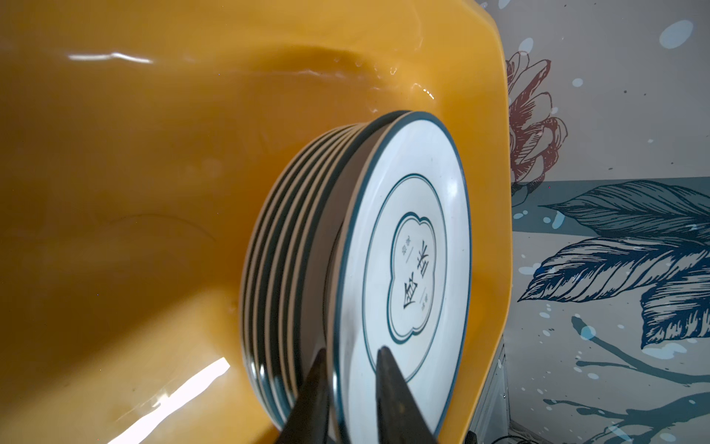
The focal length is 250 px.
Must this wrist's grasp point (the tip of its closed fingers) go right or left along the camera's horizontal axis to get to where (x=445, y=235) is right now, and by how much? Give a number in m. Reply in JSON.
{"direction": "right", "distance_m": 0.069}

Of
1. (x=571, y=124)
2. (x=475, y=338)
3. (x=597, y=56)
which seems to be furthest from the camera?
(x=571, y=124)

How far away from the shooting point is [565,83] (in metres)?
0.345

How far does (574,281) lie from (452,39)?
1.451ft

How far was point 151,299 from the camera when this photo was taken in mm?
97

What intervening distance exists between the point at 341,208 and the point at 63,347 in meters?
0.100

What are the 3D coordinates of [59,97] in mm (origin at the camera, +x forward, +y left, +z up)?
(77, 92, 35)

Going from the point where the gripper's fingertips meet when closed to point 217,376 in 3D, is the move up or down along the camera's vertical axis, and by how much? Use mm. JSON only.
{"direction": "down", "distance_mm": 19}

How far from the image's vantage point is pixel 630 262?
1.181 feet

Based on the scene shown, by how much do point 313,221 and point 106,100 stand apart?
80 mm

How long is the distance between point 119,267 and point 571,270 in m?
0.556

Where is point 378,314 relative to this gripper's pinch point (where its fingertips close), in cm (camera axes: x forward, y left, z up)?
(2.6, -1.2, 0.6)

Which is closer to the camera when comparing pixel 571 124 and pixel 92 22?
pixel 92 22

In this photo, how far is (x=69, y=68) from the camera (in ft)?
0.255

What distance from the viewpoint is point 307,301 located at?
8.3 centimetres

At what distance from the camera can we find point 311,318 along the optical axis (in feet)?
0.275

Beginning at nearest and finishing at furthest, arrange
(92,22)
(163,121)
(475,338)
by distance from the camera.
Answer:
(92,22)
(163,121)
(475,338)

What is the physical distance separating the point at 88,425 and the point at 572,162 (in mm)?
521

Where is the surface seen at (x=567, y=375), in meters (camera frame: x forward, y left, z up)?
(0.480, -0.412, -0.286)

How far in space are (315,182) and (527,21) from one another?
44.2 centimetres

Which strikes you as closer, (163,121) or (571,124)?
(163,121)

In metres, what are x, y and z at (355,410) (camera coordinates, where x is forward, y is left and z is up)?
(0.095, -0.001, -0.069)

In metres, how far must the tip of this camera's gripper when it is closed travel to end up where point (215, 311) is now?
0.067

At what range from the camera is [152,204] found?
0.316 ft

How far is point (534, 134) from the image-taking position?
1.273ft

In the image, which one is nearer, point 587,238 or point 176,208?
point 176,208

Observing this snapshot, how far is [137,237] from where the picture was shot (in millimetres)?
94
